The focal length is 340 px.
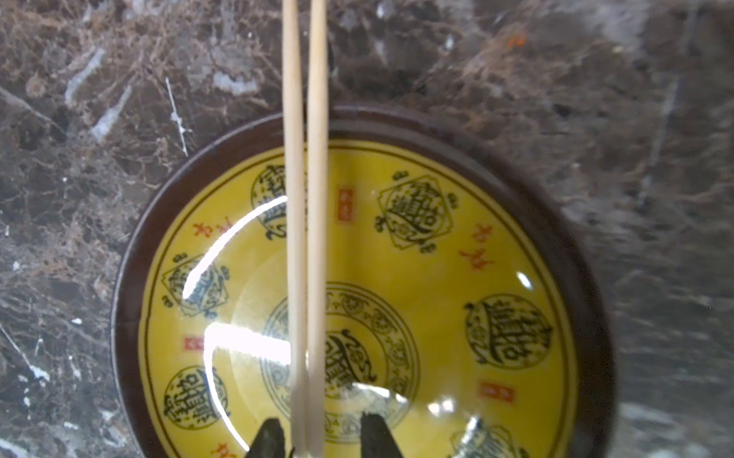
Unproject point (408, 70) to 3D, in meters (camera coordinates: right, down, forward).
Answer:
(0.012, -0.044, 0.106)

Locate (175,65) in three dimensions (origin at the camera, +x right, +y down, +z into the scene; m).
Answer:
(-0.065, -0.052, 0.109)

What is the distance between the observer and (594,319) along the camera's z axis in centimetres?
9.8

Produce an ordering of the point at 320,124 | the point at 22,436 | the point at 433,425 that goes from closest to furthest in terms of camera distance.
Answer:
the point at 320,124 < the point at 433,425 < the point at 22,436

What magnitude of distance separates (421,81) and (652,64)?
0.059 metres

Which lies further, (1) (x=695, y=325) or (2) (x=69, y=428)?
(2) (x=69, y=428)

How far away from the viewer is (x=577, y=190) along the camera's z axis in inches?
4.24

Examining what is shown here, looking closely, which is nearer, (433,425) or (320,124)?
(320,124)

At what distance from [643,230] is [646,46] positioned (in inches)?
1.81

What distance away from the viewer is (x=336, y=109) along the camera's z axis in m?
0.103

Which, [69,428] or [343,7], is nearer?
[343,7]

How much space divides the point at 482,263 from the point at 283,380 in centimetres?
7.6

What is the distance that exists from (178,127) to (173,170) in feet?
0.046

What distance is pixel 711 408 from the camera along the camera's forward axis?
114 mm

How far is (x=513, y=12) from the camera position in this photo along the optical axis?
103 millimetres

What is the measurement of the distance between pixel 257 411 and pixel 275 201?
0.240ft

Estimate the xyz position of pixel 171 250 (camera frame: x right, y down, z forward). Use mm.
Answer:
(-65, 7, 106)

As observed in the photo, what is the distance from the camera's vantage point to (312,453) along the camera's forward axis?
9.7 cm

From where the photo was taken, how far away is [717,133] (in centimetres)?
10.4

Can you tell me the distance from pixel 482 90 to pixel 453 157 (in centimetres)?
2.2

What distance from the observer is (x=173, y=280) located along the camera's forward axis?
0.110 metres

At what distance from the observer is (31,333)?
128 millimetres

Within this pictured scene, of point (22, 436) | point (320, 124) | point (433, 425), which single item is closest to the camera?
point (320, 124)
